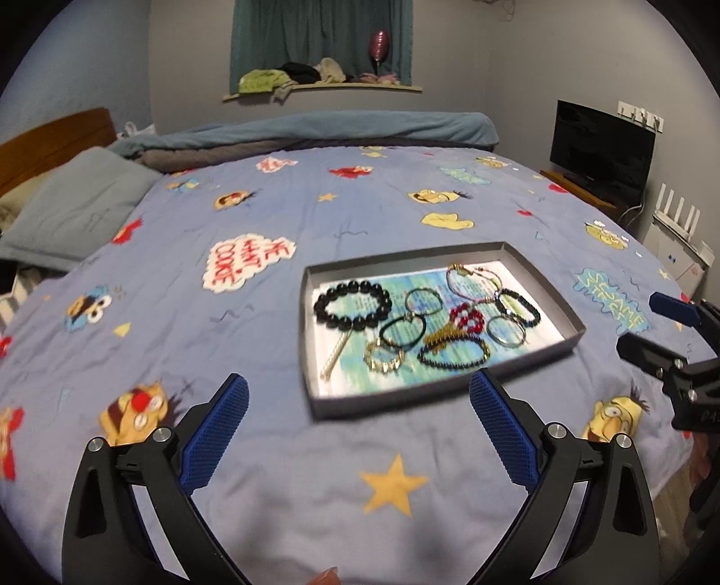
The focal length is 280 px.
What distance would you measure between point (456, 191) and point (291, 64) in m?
2.23

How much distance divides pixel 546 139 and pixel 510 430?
210.2 cm

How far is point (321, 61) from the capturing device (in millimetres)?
1847

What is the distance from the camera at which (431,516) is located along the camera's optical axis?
0.508 ft

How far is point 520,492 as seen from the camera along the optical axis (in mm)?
155

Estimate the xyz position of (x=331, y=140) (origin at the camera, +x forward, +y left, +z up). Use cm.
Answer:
(102.6, 11.9, 65.8)

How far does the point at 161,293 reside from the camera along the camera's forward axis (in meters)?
0.34

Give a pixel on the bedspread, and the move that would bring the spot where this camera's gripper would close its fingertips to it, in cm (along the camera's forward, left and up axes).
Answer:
(292, 480), offset (4.4, 5.1, -10.6)

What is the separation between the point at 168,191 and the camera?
0.69m

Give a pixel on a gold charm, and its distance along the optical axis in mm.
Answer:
[444, 332], 289 mm

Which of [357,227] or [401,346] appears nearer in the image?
[401,346]

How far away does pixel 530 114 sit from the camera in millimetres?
1436

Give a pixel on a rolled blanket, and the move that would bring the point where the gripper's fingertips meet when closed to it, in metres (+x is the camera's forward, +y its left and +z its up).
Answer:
(315,135), offset (0.871, 0.185, 0.705)

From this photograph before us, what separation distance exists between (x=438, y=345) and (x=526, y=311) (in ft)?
0.44

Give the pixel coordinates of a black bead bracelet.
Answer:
(352, 305)

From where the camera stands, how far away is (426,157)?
896mm

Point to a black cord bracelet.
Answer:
(402, 332)

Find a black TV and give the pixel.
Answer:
(601, 151)

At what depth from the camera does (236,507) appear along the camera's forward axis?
0.15 meters

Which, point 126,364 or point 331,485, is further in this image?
point 126,364

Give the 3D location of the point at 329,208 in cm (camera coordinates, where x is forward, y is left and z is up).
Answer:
(54.9, 6.4, 18.4)

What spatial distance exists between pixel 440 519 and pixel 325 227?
0.46m

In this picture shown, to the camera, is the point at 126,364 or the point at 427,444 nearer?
the point at 427,444
